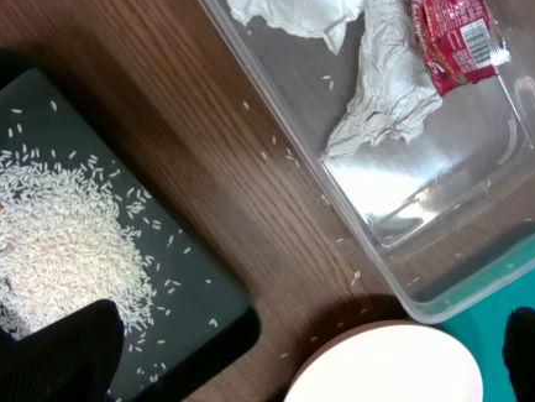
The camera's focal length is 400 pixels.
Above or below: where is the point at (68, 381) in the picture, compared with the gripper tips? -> Below.
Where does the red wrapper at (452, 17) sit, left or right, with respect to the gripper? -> Right.
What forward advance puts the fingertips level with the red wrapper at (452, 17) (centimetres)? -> Approximately 23.4 centimetres.
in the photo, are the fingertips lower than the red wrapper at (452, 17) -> Yes.
